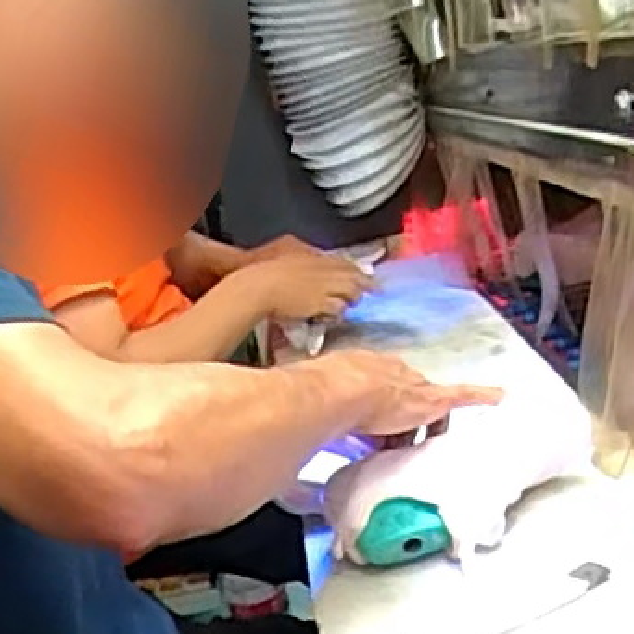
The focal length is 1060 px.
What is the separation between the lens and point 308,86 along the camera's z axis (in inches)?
65.32

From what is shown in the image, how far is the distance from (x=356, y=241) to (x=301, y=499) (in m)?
1.143

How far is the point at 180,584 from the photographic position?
1382 mm

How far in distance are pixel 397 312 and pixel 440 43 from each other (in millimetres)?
360

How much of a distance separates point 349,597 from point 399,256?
119.5 cm

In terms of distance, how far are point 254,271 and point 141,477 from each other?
2.800 feet

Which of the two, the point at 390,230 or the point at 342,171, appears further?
the point at 390,230

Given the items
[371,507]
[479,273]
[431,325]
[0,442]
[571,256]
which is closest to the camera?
[0,442]

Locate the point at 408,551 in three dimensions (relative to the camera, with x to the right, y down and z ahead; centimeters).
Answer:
(6.5, 16.6, 75.3)

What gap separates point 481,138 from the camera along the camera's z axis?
1.356 m

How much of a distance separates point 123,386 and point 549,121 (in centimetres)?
65.9

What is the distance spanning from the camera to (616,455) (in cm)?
87.0

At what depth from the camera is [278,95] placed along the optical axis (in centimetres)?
169.8

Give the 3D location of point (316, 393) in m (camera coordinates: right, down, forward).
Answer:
(-0.001, 0.047, 0.644)

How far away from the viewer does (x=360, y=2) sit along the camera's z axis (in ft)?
5.145

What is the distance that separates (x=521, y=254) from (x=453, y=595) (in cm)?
100.0

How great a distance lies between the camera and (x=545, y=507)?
811 millimetres

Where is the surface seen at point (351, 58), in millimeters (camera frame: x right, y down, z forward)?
(52, -392, 1620)

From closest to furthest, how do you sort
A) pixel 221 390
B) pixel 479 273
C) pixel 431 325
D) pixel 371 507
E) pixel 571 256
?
1. pixel 221 390
2. pixel 371 507
3. pixel 431 325
4. pixel 571 256
5. pixel 479 273

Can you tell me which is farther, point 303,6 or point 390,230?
point 390,230

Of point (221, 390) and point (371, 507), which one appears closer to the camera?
point (221, 390)

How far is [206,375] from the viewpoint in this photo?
563mm

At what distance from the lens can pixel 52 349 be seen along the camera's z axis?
54.0 cm
